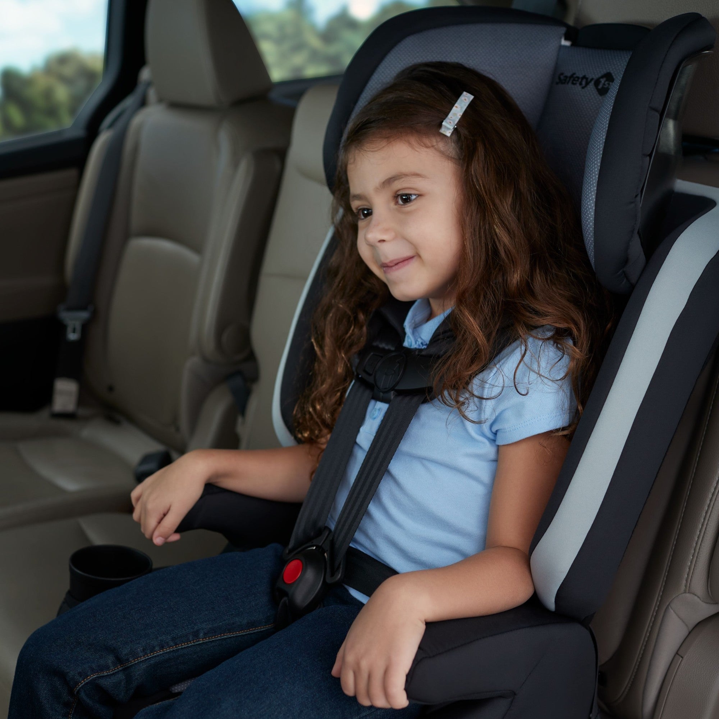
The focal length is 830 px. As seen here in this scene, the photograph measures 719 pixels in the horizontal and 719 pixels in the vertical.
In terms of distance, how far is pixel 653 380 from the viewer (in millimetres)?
909

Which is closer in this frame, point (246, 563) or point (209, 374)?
point (246, 563)

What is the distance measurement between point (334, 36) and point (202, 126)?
2.32m

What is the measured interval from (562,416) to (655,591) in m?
0.30

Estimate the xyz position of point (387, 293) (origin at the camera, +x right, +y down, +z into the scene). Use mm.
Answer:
(44, -106, 1331)

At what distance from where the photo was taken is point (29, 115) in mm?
3273

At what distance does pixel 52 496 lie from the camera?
1.74m

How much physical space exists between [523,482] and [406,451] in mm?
194

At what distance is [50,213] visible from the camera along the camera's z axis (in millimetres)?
2475

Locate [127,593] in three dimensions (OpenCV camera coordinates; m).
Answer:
(-0.31, 0.31, 1.11)

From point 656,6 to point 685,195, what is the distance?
34 centimetres

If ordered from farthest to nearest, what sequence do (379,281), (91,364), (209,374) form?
(91,364) → (209,374) → (379,281)

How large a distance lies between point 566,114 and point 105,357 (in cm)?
160

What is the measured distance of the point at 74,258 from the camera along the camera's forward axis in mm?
2350

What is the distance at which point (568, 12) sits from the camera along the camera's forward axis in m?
1.46

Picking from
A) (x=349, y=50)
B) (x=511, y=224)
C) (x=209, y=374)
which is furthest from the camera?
(x=349, y=50)

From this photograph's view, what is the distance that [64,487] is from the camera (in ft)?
6.11

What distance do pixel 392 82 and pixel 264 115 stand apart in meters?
0.91

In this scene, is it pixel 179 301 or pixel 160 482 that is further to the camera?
pixel 179 301

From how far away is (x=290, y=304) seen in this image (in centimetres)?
173

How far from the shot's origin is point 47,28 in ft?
11.1

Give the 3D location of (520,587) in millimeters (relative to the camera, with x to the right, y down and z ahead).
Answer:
(184, 261, 946)

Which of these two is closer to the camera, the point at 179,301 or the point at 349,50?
the point at 179,301
